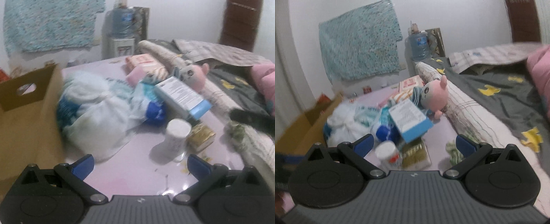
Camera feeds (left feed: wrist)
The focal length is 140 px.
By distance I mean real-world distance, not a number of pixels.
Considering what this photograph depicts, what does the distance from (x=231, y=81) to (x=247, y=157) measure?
14.77 inches

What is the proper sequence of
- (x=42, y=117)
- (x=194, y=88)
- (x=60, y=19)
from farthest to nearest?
(x=60, y=19) > (x=194, y=88) > (x=42, y=117)

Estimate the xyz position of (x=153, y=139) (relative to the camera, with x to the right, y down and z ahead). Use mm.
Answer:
(38, 63, 329)

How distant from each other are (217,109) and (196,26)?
2.40 m

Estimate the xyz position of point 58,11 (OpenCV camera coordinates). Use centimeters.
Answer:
(-96.4, -124.8, 125.9)

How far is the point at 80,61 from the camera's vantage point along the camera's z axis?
68.62 inches

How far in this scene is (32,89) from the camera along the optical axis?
0.41 metres

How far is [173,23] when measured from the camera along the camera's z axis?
1.89m

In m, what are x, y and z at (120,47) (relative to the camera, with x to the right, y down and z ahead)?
(-0.213, -0.821, 1.710)

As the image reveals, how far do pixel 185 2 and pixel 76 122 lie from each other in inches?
96.04

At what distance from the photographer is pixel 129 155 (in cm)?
29.4

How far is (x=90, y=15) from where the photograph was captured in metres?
1.48

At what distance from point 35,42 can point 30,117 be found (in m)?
1.64

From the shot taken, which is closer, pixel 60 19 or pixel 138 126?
pixel 138 126

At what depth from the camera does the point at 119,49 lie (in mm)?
1722

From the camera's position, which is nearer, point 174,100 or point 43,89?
point 174,100

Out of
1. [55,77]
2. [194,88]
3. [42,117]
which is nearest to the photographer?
[42,117]

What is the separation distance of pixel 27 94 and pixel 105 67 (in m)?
0.37

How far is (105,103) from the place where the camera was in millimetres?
289

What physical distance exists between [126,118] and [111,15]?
1.84 meters

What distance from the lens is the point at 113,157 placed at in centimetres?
29.0

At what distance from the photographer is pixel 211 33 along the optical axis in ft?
7.39

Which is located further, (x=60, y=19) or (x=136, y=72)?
(x=60, y=19)
